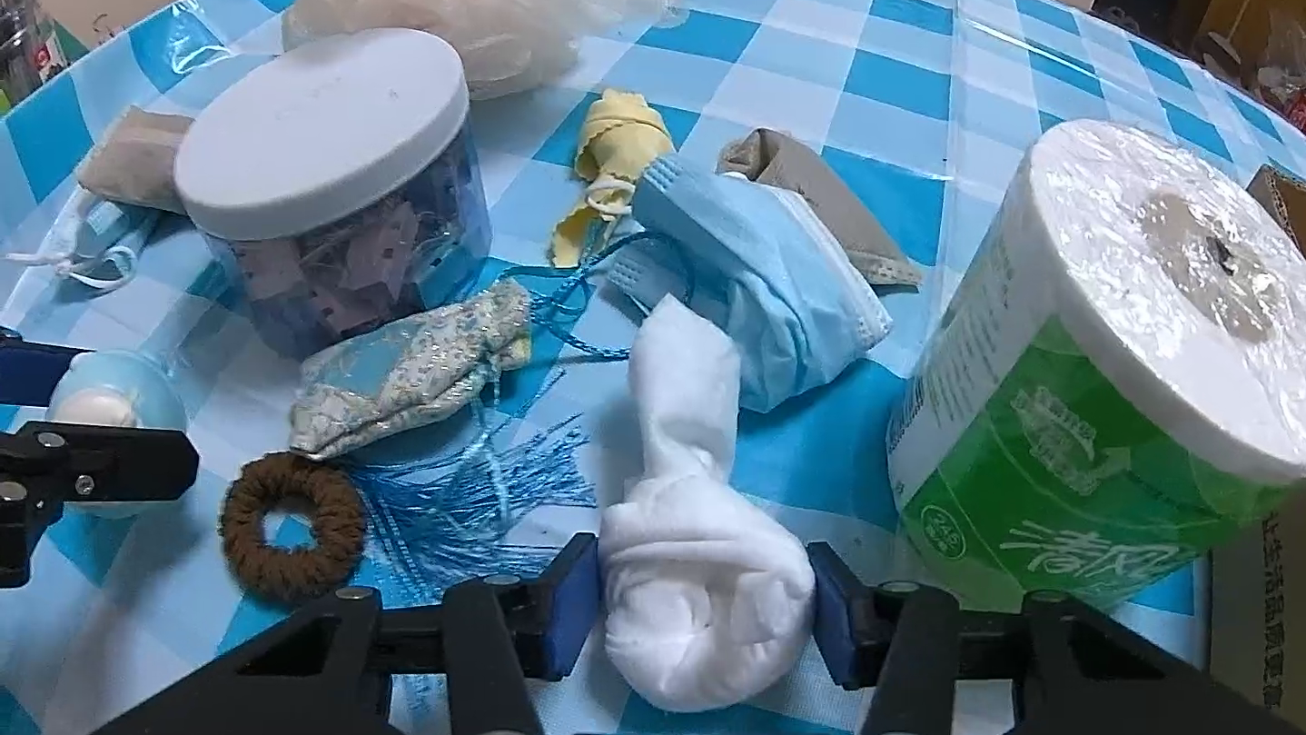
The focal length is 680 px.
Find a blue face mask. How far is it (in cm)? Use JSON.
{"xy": [774, 280], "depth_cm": 17.9}
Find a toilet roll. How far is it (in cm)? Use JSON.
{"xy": [1132, 370], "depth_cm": 9.6}
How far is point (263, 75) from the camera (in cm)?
17.3
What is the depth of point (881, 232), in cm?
22.8
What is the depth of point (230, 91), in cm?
16.9
